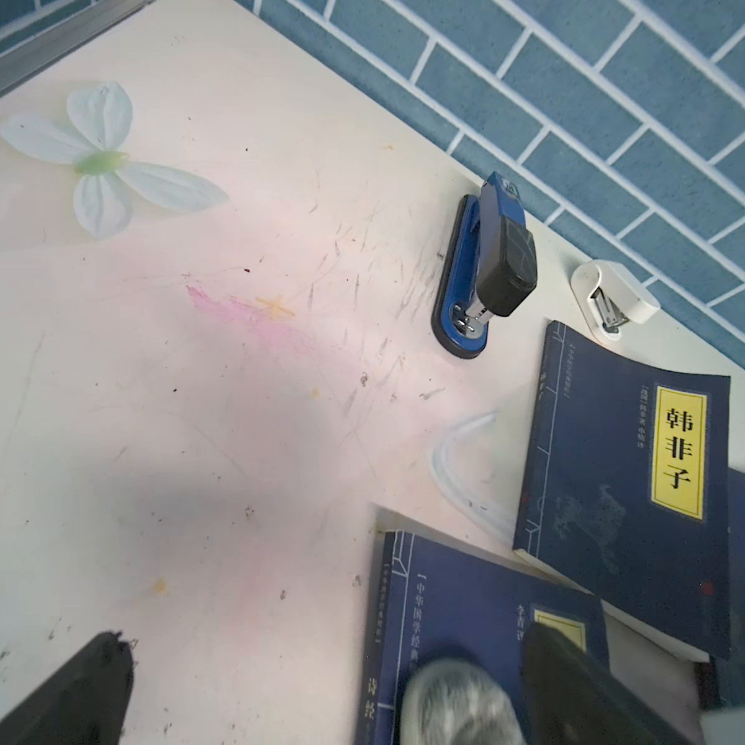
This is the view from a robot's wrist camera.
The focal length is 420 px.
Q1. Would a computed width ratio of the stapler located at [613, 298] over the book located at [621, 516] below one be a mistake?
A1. no

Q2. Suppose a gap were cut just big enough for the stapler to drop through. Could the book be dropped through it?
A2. no

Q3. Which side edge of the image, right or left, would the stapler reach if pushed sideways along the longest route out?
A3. left

